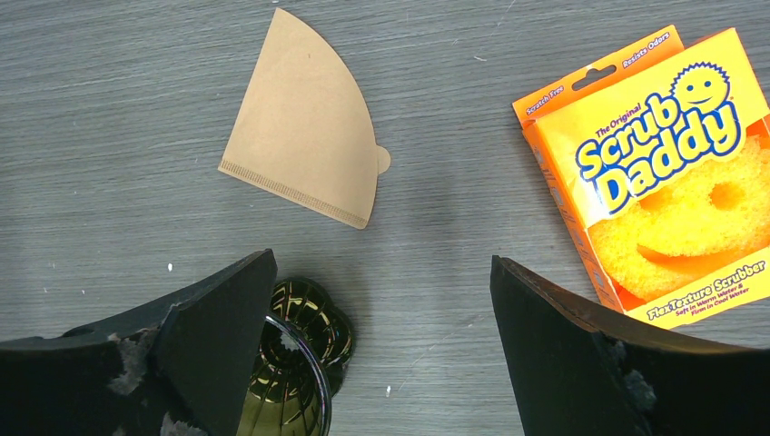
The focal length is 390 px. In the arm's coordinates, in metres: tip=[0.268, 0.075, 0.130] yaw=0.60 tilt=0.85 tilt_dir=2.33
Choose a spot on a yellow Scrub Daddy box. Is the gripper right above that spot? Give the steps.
Yellow Scrub Daddy box: pixel (662, 173)
Going straight down, the gripper lands at: (413, 236)
Gap right in the picture ~ 0.134 m
Gap up in the picture ~ 0.039 m
Picture right, in the arm's axes = (cos(yaw), sin(yaw)) = (cos(0.60), sin(0.60)) = (0.825, 0.565)
Picture up, in the arm's axes = (-sin(yaw), cos(yaw)) = (-0.565, 0.825)
Move = gap right * picture right + gap up * picture up = 0.134 * (0.825, 0.565) + 0.039 * (-0.565, 0.825) = (0.089, 0.108) m
New position = tip + move = (0.268, 0.075) + (0.089, 0.108) = (0.357, 0.183) m
Length of the move = sqrt(0.089**2 + 0.108**2) = 0.140 m
Lined up (within 0.02 m)? 0.140 >= 0.02, so no
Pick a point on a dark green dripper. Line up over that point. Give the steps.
Dark green dripper: pixel (291, 364)
Going straight down, the gripper lands at: (413, 236)
Gap right in the picture ~ -0.084 m
Gap up in the picture ~ -0.091 m
Picture right, in the arm's axes = (cos(yaw), sin(yaw)) = (cos(0.60), sin(0.60)) = (0.825, 0.565)
Picture up, in the arm's axes = (-sin(yaw), cos(yaw)) = (-0.565, 0.825)
Move = gap right * picture right + gap up * picture up = -0.084 * (0.825, 0.565) + (-0.091) * (-0.565, 0.825) = (-0.018, -0.123) m
New position = tip + move = (0.268, 0.075) + (-0.018, -0.123) = (0.250, -0.048) m
Length of the move = sqrt((-0.018)**2 + (-0.123)**2) = 0.124 m
Already lined up (within 0.02 m)? 0.124 >= 0.02, so no
